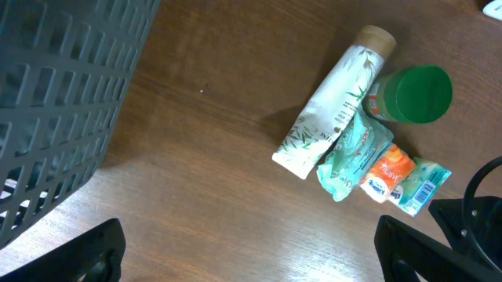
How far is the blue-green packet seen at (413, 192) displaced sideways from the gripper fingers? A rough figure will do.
21 centimetres right
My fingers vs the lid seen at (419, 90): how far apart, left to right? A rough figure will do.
19 centimetres right
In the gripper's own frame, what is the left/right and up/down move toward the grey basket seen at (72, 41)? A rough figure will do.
12 centimetres left, 6 centimetres up
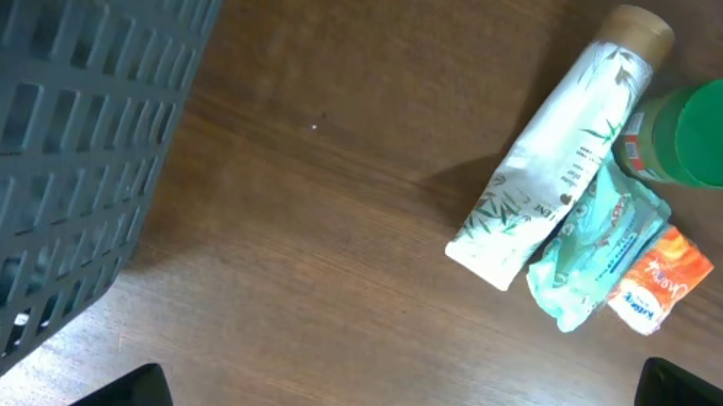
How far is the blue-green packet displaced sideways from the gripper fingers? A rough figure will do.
15 centimetres right
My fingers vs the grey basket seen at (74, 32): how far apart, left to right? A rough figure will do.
12 centimetres left
